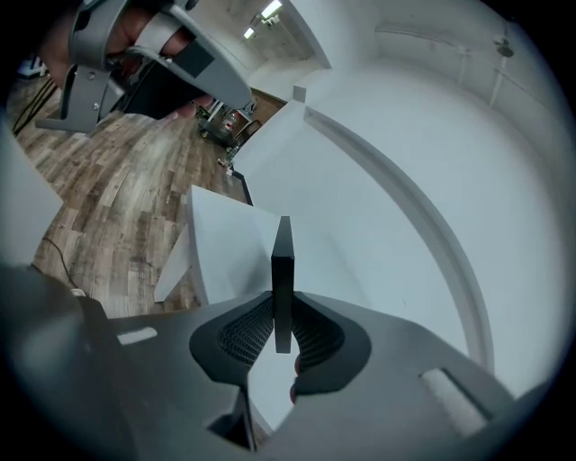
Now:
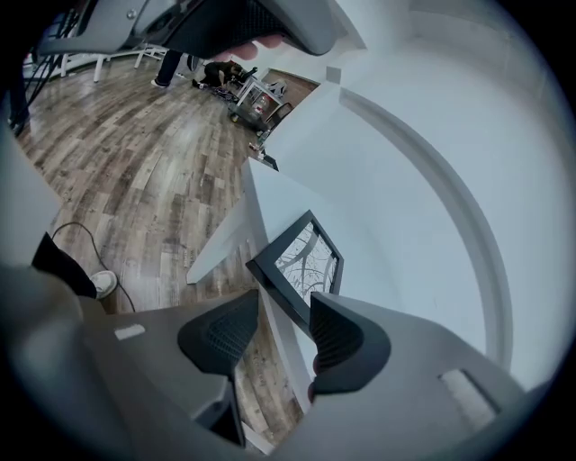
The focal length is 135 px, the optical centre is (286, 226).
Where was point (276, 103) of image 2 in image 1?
[246, 120]
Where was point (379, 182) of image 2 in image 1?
[339, 194]
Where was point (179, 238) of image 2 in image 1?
[145, 256]
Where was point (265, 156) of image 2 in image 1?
[233, 172]
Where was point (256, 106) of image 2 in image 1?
[225, 123]
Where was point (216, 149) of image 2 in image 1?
[184, 166]
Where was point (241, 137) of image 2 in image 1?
[210, 153]
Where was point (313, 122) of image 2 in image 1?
[279, 140]
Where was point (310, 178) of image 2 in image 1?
[275, 193]
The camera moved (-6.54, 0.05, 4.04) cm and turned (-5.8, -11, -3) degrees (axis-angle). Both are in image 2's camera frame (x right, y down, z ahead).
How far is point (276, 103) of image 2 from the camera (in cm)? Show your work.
In image 1: (246, 120)
Lens distortion: too large to triangulate
Depth by eye ≈ 213.9 cm
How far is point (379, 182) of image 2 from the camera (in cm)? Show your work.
In image 1: (339, 194)
Lens distortion: too large to triangulate
Depth by eye ≈ 89.6 cm
